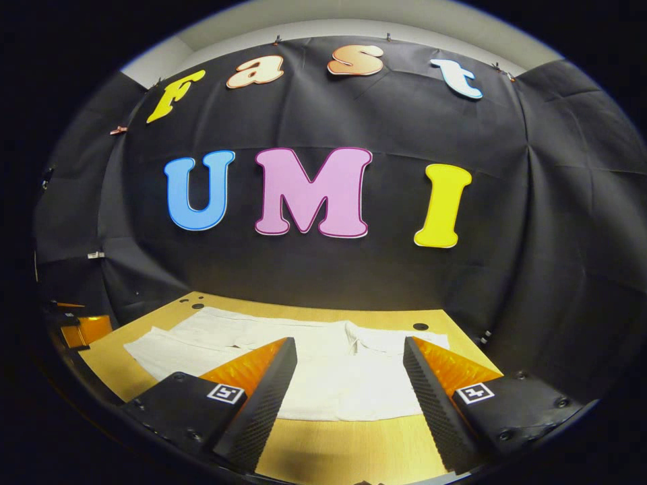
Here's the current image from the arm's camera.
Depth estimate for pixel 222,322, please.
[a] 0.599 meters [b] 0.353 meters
a

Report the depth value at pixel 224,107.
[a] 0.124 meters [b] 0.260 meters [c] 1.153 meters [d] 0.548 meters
d

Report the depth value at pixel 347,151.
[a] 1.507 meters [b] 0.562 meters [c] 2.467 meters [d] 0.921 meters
b

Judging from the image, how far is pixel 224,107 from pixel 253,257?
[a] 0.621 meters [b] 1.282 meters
a

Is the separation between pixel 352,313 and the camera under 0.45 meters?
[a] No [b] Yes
a

